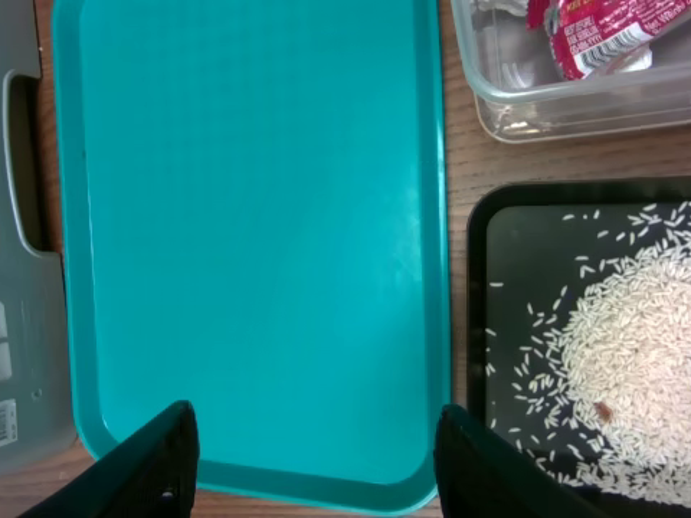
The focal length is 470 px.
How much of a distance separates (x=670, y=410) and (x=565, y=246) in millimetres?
104

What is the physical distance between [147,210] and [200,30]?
0.466 ft

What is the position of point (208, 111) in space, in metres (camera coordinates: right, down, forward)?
(-0.102, -0.110, 0.340)

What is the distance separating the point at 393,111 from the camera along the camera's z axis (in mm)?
302

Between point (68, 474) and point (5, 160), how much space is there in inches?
10.82

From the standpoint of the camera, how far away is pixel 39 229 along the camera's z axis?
0.38 meters

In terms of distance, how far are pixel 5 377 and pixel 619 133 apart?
0.45 m

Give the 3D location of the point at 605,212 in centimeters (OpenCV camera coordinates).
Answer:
(14.6, -2.6, 27.2)

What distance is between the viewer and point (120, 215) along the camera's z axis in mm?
367

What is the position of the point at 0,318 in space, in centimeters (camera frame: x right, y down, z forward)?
(-26.2, 4.5, 33.5)

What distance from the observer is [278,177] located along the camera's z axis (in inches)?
12.85

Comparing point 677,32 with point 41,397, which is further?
point 41,397

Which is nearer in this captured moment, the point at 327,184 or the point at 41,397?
the point at 327,184

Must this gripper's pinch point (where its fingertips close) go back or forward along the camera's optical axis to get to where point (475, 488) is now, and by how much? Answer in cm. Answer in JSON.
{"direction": "back", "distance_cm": 2.0}

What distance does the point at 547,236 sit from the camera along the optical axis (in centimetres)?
28.1

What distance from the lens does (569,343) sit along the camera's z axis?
28.0 centimetres

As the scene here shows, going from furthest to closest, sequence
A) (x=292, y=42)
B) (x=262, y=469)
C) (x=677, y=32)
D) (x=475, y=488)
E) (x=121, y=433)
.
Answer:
(x=121, y=433) > (x=262, y=469) > (x=292, y=42) > (x=677, y=32) > (x=475, y=488)

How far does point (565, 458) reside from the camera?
28.4cm

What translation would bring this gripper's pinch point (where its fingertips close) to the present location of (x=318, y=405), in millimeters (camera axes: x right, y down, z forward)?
(-12, 68, 231)

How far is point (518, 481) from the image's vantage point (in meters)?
0.06

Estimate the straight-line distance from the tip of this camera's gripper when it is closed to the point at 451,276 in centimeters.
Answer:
21.4

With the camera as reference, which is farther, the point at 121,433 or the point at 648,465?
the point at 121,433

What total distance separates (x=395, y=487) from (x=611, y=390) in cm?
14.5

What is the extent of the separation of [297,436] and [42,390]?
0.21m

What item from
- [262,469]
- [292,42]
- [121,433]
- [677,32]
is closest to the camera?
[677,32]

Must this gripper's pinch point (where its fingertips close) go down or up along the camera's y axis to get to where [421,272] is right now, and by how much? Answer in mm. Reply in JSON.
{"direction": "up", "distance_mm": 26}

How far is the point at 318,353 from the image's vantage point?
324mm
